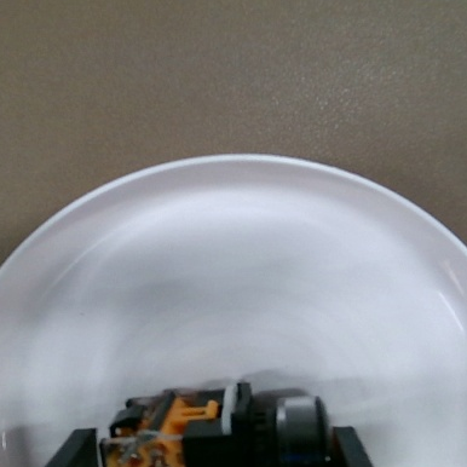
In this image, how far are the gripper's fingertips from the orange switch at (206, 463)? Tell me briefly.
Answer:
Estimated at 30 millimetres.
